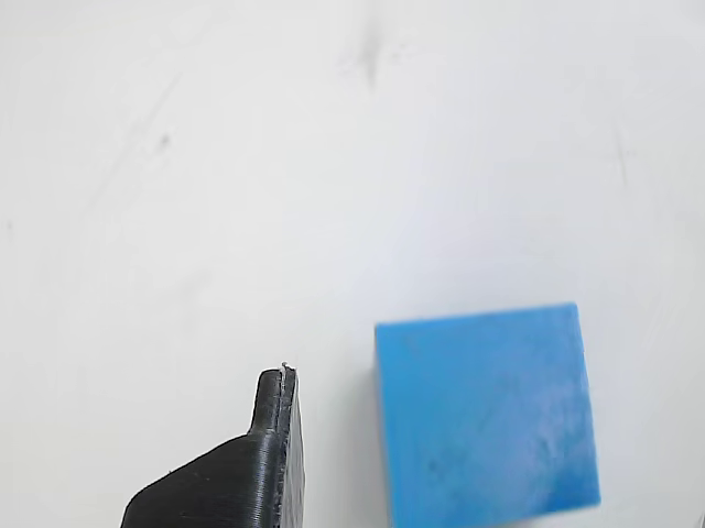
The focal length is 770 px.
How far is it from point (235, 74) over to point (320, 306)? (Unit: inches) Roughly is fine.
4
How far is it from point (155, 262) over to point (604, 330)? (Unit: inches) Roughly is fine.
6
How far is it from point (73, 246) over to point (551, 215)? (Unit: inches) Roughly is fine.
6
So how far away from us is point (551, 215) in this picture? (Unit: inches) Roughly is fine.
9
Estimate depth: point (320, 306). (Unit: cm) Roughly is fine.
23
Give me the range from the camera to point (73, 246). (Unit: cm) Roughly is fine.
23
